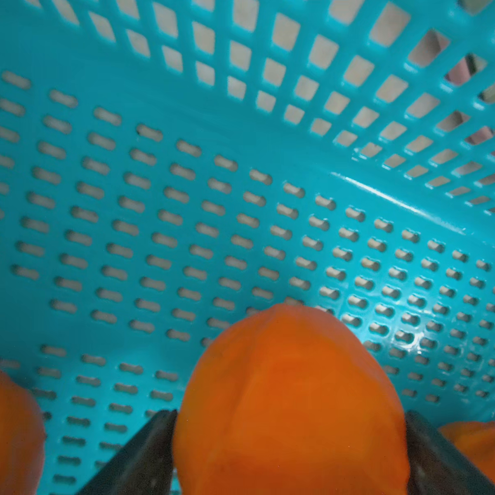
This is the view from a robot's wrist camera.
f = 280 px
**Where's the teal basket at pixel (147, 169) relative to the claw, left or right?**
Left

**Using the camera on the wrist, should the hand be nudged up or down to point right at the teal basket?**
Up

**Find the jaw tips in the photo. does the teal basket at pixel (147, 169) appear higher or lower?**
Higher

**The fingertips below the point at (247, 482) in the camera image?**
No

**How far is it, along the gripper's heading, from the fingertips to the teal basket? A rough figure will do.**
5 centimeters

